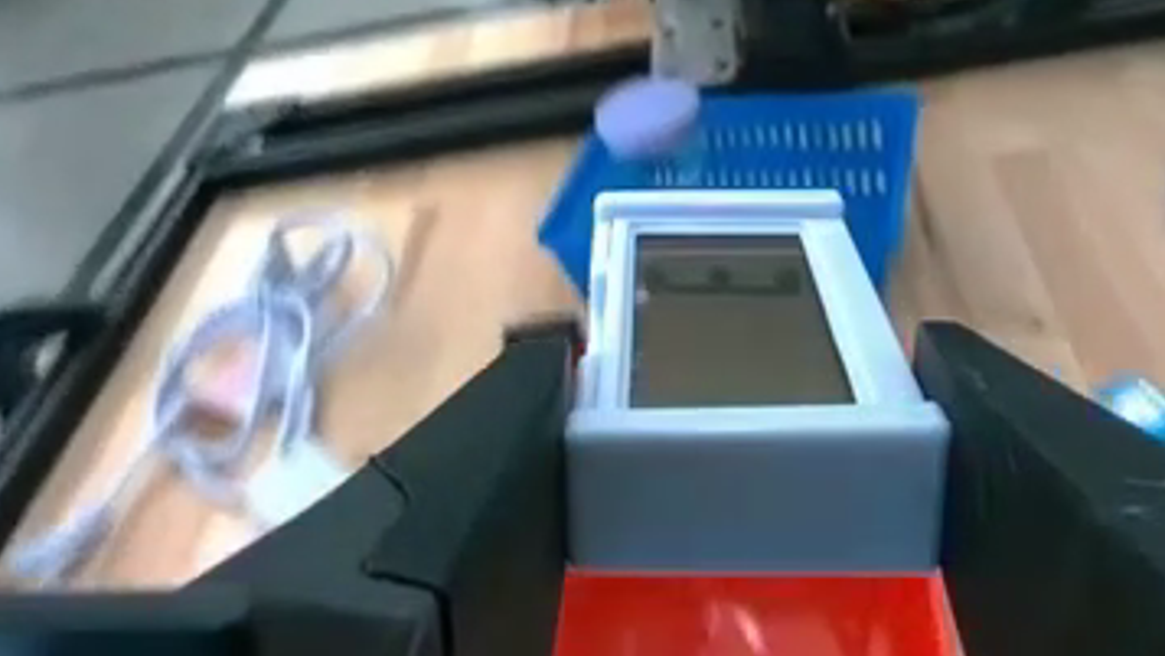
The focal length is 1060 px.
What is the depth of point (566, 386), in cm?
9.2
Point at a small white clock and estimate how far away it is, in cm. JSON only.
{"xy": [755, 438], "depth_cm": 9.2}
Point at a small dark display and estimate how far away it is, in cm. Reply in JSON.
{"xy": [732, 331], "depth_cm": 11.2}
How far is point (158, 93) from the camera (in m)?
2.937
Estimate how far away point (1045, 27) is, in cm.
59.0
